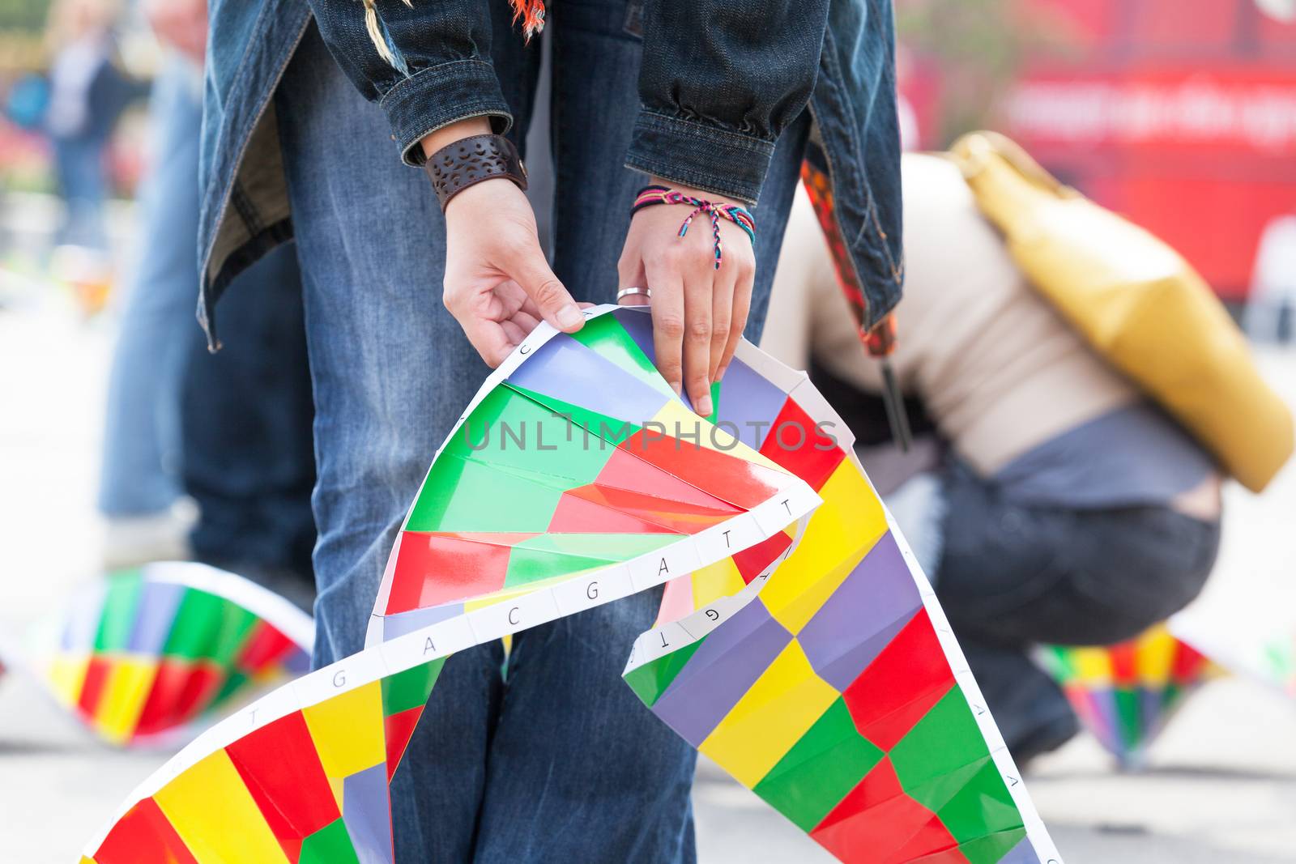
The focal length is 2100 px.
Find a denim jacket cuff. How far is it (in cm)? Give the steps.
Pixel: (700, 155)
Endpoints: (633, 138), (765, 172)
Apparent size = √((765 - 633)² + (172 - 138)²) = 136 px
Real size ≈ 9.2 cm
Depth = focal length × real size / apparent size = 2100 × 9.2 / 136 = 142.1 cm
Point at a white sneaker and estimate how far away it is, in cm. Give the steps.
Pixel: (149, 537)
Endpoints: (100, 556), (198, 518)
Apparent size = √((198 - 100)² + (556 - 518)²) = 105 px
Real size ≈ 13.4 cm
Depth = focal length × real size / apparent size = 2100 × 13.4 / 105 = 268.0 cm
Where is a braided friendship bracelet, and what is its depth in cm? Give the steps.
Pixel: (699, 207)
Endpoints: (639, 193), (755, 231)
Apparent size = √((755 - 639)² + (231 - 193)²) = 122 px
Real size ≈ 8.2 cm
Depth = focal length × real size / apparent size = 2100 × 8.2 / 122 = 141.1 cm
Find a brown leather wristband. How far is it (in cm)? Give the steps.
Pixel: (473, 164)
Endpoints: (428, 175), (518, 155)
Apparent size = √((518 - 428)² + (175 - 155)²) = 92 px
Real size ≈ 6.2 cm
Depth = focal length × real size / apparent size = 2100 × 6.2 / 92 = 141.5 cm
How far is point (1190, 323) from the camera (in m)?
2.025
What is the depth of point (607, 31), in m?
1.521
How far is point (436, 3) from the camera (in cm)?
138.5
